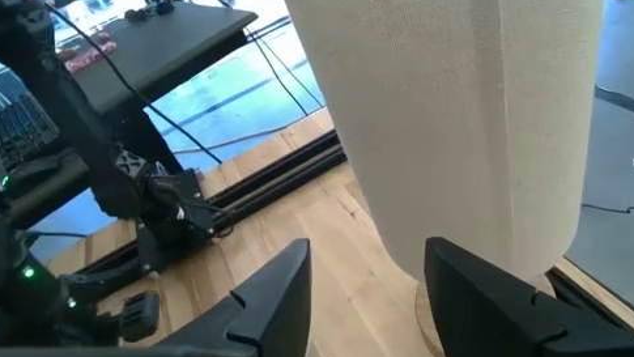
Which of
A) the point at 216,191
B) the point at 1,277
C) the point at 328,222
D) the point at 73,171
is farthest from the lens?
the point at 73,171

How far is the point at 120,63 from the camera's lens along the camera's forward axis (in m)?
1.043

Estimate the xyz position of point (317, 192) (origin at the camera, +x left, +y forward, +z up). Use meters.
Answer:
(-0.001, 0.682, -0.023)

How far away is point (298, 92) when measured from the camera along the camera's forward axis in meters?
2.750

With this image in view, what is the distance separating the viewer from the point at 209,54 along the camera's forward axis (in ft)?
3.229

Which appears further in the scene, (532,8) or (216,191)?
(216,191)

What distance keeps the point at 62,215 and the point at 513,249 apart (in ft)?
2.994

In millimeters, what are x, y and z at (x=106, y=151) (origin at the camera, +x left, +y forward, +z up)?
(271, 556, 36)

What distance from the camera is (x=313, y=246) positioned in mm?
603

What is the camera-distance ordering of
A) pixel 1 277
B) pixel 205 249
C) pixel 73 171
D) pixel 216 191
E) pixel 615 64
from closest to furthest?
1. pixel 1 277
2. pixel 205 249
3. pixel 216 191
4. pixel 73 171
5. pixel 615 64

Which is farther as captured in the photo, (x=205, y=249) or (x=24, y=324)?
(x=205, y=249)

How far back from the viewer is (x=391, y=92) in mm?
191

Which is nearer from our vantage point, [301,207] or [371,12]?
[371,12]

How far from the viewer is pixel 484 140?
196 mm

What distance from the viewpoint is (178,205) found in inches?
25.75

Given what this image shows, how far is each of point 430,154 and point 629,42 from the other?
248.3 centimetres

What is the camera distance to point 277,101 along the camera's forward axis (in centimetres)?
274.6

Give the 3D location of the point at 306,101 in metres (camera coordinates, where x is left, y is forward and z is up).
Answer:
(0.061, 2.625, 0.477)

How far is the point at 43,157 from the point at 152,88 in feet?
0.895

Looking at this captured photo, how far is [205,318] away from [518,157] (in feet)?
0.609

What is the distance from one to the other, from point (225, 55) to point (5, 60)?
0.565 metres

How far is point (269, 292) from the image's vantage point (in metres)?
0.073

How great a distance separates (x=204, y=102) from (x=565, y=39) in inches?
120.44
